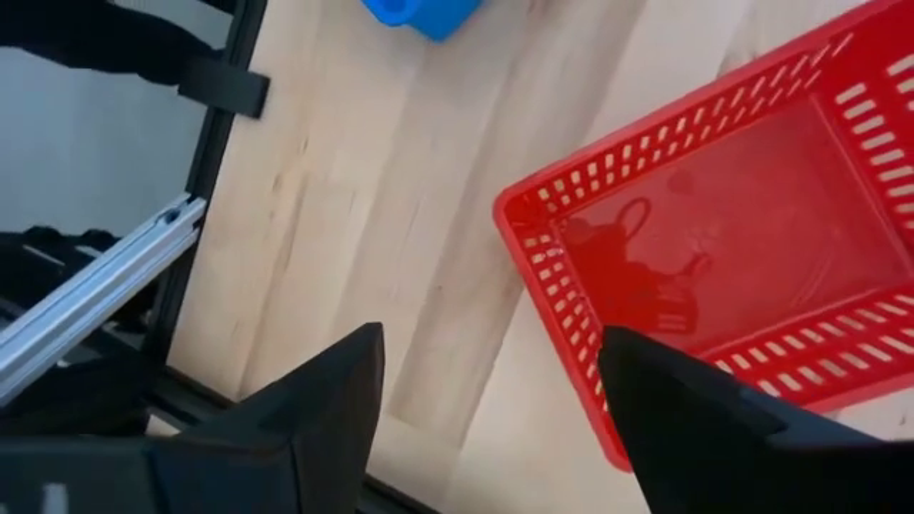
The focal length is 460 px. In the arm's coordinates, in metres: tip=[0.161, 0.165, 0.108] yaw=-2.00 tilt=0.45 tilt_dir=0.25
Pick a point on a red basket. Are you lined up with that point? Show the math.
Red basket: pixel (711, 233)
Going straight down, the gripper lands at: (536, 308)
Offset right in the picture ≈ 0.072 m
Offset up in the picture ≈ 0.030 m
Picture right, in the arm's axes = (cos(yaw), sin(yaw)) = (cos(-2.00), sin(-2.00)) = (-0.416, -0.909)
Picture up, in the arm's axes = (-sin(yaw), cos(yaw)) = (0.909, -0.416)
Move = offset right × picture right + offset up × picture up = 0.072 × (-0.416, -0.909) + 0.030 × (0.909, -0.416) = (-0.003, -0.078) m
Target = tip + move = (0.161, 0.165) + (-0.003, -0.078) = (0.158, 0.087) m
Distance to move = √((-0.003)² + (-0.078)²) = 0.078 m
Lined up (within 0.02 m)? 0.078 ≥ 0.02, so no
